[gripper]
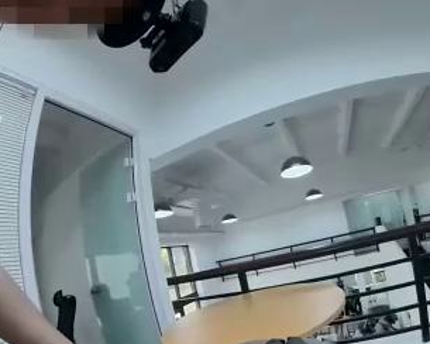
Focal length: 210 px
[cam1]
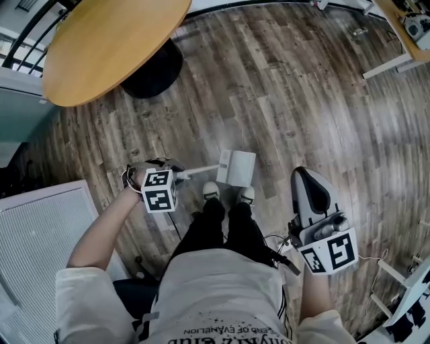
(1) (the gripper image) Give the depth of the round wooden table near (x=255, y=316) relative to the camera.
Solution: Looks like 0.87 meters.
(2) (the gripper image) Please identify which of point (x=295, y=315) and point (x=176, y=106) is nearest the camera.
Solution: Point (x=295, y=315) is closest.
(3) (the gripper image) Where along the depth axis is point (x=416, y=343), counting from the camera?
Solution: Somewhere near 0.73 meters.
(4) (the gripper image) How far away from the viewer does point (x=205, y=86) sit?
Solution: Roughly 2.23 meters from the viewpoint.
